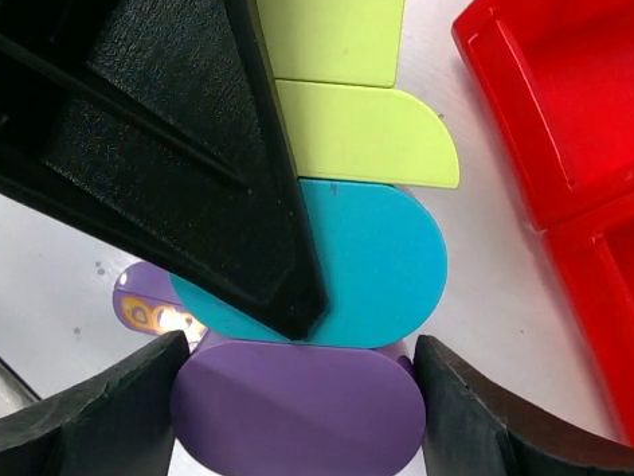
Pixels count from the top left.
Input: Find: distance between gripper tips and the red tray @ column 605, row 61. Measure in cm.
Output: approx. 25.8 cm
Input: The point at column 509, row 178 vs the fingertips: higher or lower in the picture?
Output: higher
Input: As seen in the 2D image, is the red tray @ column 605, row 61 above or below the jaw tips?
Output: above
